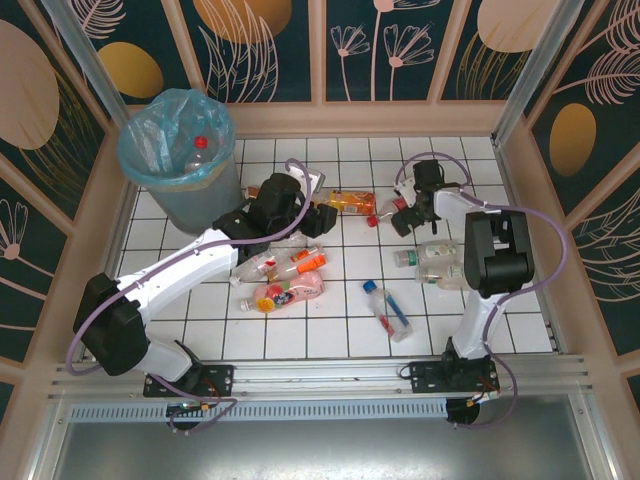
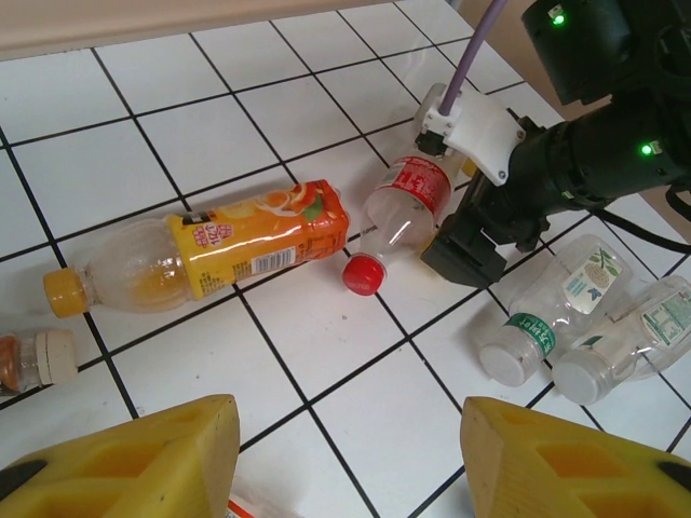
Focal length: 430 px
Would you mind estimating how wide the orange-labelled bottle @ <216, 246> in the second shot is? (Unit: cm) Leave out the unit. 5.5
